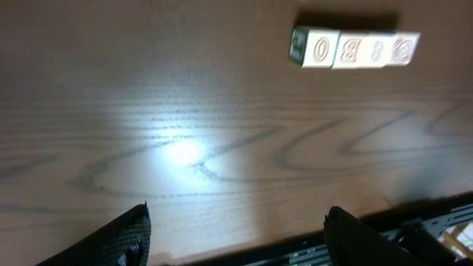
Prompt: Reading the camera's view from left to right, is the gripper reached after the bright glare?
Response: Yes.

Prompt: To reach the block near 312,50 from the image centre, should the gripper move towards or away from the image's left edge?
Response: Away from.

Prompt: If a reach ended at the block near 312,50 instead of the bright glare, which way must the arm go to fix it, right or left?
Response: Left.

